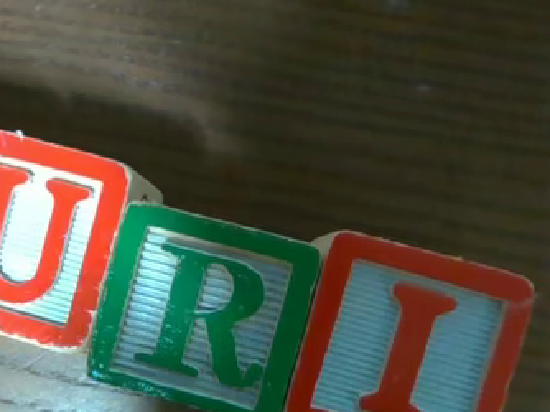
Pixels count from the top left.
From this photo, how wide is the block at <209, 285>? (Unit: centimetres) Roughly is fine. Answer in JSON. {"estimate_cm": 3}
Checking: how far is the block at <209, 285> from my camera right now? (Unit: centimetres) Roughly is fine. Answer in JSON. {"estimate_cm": 8}
